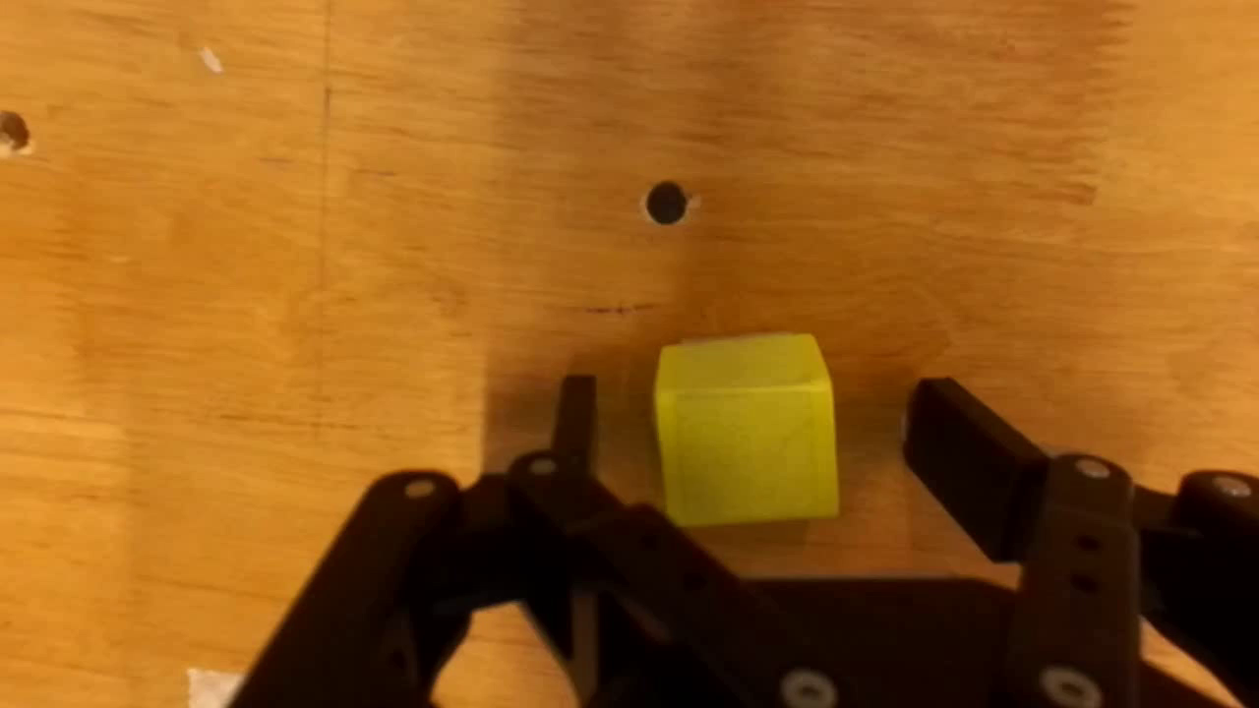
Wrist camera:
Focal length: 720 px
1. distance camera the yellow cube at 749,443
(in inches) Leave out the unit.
6
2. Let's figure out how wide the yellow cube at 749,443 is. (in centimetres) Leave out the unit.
4
